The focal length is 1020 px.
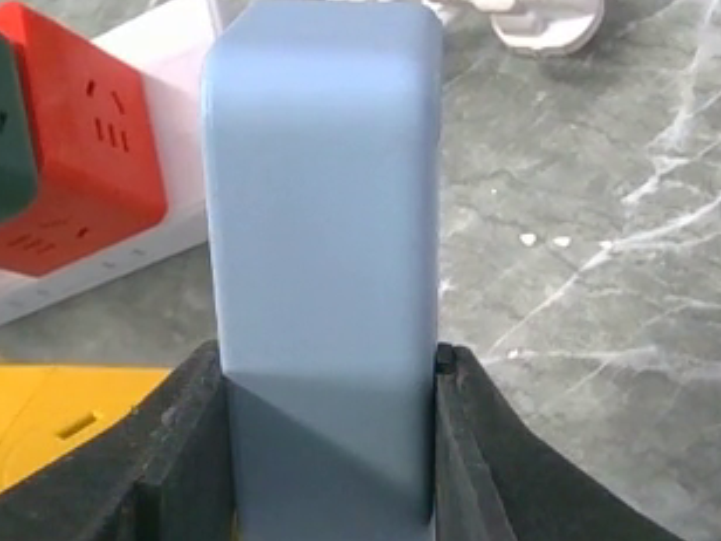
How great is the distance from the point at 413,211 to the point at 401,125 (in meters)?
0.011

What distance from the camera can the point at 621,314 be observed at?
299 millimetres

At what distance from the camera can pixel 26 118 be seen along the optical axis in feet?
0.929

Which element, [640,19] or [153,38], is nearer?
[640,19]

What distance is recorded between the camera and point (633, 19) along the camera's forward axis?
313mm

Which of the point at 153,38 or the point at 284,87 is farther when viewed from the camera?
the point at 153,38

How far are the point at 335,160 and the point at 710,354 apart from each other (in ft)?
0.660

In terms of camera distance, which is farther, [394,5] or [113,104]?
[113,104]

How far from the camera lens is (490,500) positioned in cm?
8.7

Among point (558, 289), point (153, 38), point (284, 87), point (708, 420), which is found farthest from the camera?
point (153, 38)

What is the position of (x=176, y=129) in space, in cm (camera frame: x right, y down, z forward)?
(-6.1, -4.7, 33.7)

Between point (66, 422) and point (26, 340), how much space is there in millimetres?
221

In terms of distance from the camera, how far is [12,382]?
0.188m

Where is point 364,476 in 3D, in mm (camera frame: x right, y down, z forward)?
(0, 27, 133)

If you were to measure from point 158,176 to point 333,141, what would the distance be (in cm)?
22.4

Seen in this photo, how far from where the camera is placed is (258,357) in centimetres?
12.8

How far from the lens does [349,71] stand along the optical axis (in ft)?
0.378

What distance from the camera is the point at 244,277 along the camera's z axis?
12.4 cm

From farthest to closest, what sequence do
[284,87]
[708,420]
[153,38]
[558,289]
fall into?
1. [153,38]
2. [558,289]
3. [708,420]
4. [284,87]

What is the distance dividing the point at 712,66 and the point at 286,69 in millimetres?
221

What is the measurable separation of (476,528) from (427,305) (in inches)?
1.83

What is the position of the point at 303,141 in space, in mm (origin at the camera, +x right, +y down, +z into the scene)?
(-7, -15, 117)

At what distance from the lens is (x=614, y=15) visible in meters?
0.316
